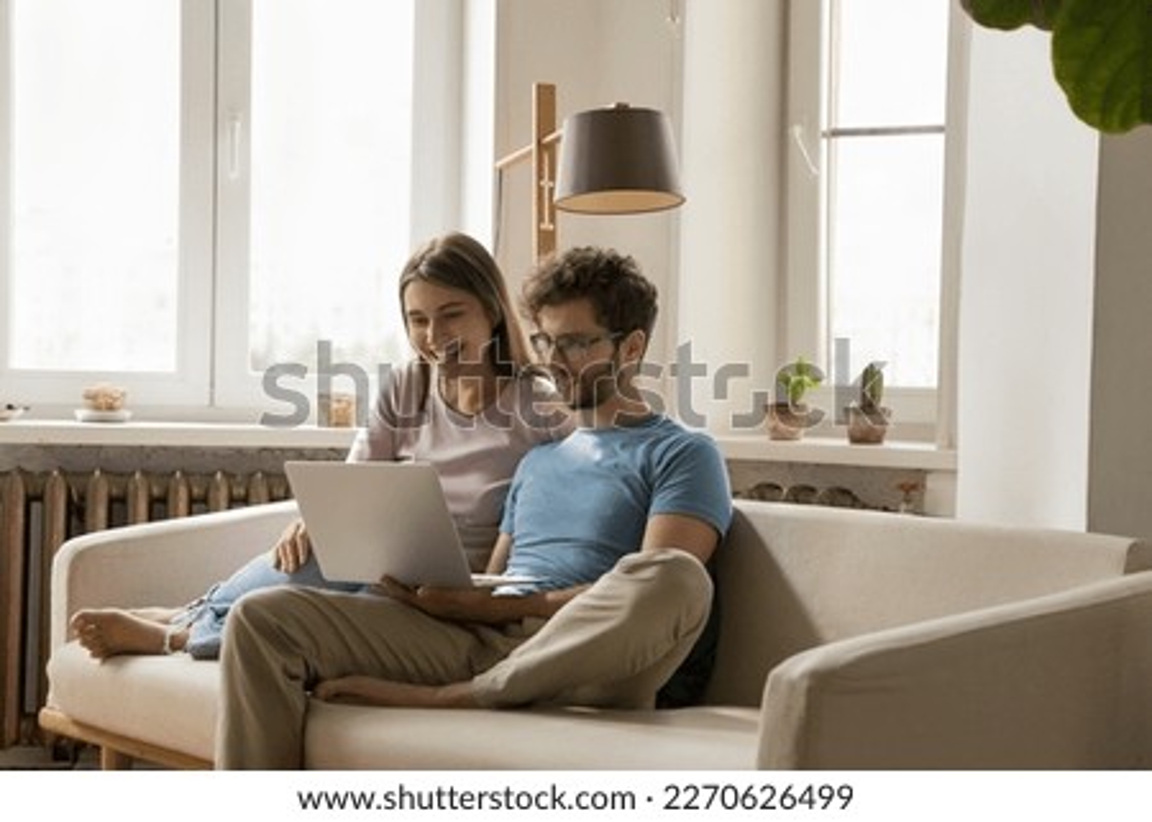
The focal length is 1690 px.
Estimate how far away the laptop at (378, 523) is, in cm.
255.9
